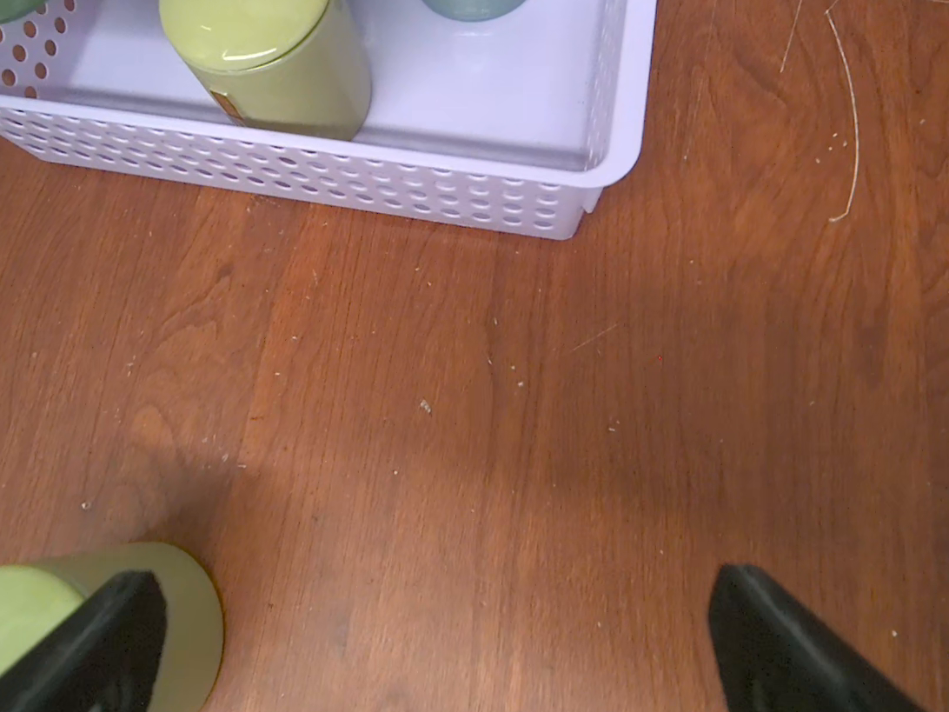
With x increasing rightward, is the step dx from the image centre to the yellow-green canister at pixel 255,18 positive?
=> no
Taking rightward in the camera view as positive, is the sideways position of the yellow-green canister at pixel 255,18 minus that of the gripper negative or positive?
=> negative
